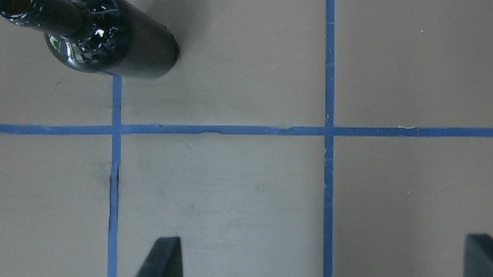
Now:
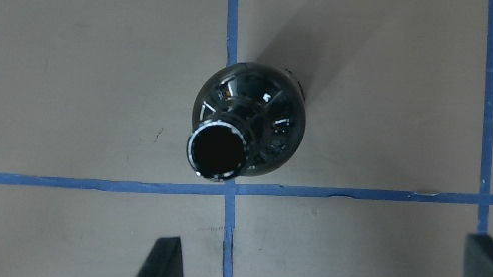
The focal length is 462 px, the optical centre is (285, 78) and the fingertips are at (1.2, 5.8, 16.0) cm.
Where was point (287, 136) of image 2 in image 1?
[116, 37]
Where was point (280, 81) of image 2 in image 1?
[120, 4]
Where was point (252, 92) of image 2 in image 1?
[90, 3]
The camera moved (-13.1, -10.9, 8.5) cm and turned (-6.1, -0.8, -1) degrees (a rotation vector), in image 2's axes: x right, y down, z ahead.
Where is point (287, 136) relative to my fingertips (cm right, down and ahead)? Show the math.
Match in image 1: (116, 37)
Lens distortion: small
With the camera's turn undone = (116, 37) rotated by (6.1, 0.8, 1) degrees = (122, -16)
Disparity in x = 122 − 287 = -165 px
Pixels from centre = 122 − 285 = -163 px
Depth = (focal length × move right − pixels from centre × move ahead) ÷ disparity = (462 × (-13.1) − (-163) × 8.5) ÷ (-165) = (-6052.2 − (-1385.5)) ÷ (-165) = -4666.7 ÷ (-165) = 28.3 cm
Right of the camera = (x − centre x) × depth ÷ focal length = (287 − 285) × 28.3 ÷ 462 = 0.1 cm
Down from the camera = (y − centre y) × depth ÷ focal length = (136 − 78) × 28.3 ÷ 462 = 3.6 cm
Offset = (right, down, depth) − fingertips = (0.1, 3.6, 28.3) − (1.2, 5.8, 16.0) = (-1.1, -2.2, 12.3) cm
Would closing now pinch that exact spot? no
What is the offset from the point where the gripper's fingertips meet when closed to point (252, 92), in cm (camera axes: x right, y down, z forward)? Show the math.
Match in image 1: (90, 3)
Lens distortion: small
With the camera's turn undone = (90, 3) rotated by (6.1, 0.8, 1) degrees = (95, -51)
Disparity in x = 95 − 252 = -157 px
Pixels from centre = 95 − 285 = -190 px
Depth = (focal length × move right − pixels from centre × move ahead) ÷ disparity = (462 × (-13.1) − (-190) × 8.5) ÷ (-157) = (-6052.2 − (-1615)) ÷ (-157) = -4437.2 ÷ (-157) = 28.3 cm
Right of the camera = (x − centre x) × depth ÷ focal length = (252 − 285) × 28.3 ÷ 462 = -2.0 cm
Down from the camera = (y − centre y) × depth ÷ focal length = (92 − 78) × 28.3 ÷ 462 = 0.9 cm
Offset = (right, down, depth) − fingertips = (-2.0, 0.9, 28.3) − (1.2, 5.8, 16.0) = (-3.2, -4.9, 12.3) cm
Would closing now pinch that exact spot? no
